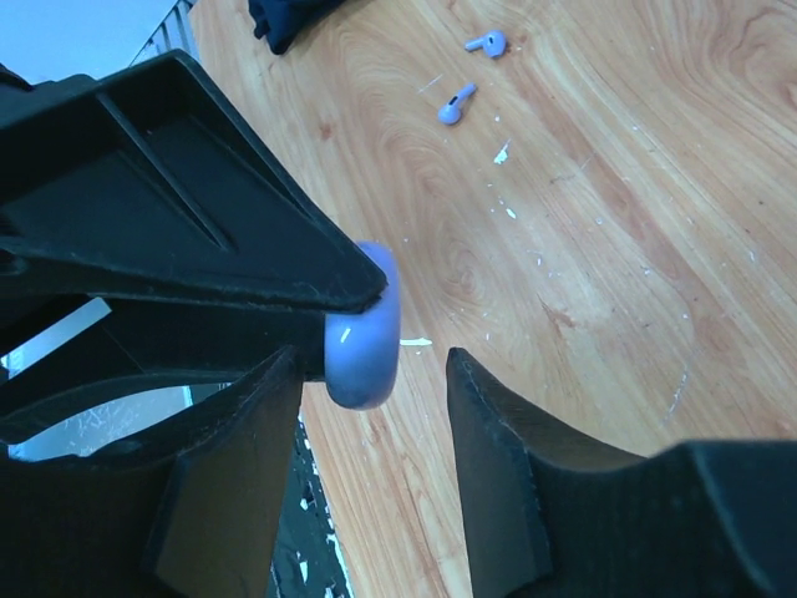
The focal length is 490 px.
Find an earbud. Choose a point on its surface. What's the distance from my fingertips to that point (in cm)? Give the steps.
Where the fingertips would meet: pixel (373, 359), depth ≈ 14.9 cm
Earbud: pixel (450, 115), depth ≈ 33.8 cm
Forward = object depth − fingertip depth = 33.8 − 14.9 = 18.9 cm
Right of the fingertips ≈ 4.5 cm
Down from the fingertips ≈ -14.6 cm
Distance = √(forward² + right² + down²) = √(18.9² + 4.5² + (-14.6)²) = 24.3 cm
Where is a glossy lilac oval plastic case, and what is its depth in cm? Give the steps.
Pixel: (361, 341)
Edge pixels: (325, 325), (400, 325)
Size in the image = 400 − 325 = 75 px
True size ≈ 1.9 cm
Distance from the camera = focal length × true size / size in the image = 490 × 1.9 / 75 = 12.4 cm
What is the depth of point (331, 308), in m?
0.12
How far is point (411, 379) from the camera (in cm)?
32.3
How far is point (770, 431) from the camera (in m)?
0.21
